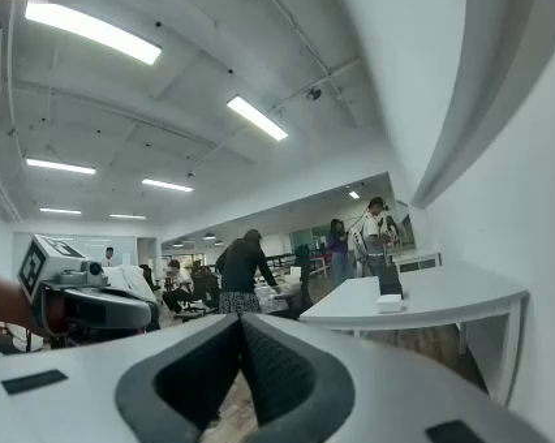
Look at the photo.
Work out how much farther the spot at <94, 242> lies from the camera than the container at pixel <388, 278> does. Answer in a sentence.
The depth gap between the container at pixel <388, 278> and the farther spot at <94, 242> is 334 cm.
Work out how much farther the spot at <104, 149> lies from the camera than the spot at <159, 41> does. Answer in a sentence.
The depth gap between the spot at <159, 41> and the farther spot at <104, 149> is 165 cm.
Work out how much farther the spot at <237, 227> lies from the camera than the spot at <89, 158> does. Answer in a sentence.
The depth gap between the spot at <89, 158> and the farther spot at <237, 227> is 244 cm.
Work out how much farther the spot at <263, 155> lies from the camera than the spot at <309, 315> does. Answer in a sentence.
The depth gap between the spot at <309, 315> and the farther spot at <263, 155> is 375 cm.
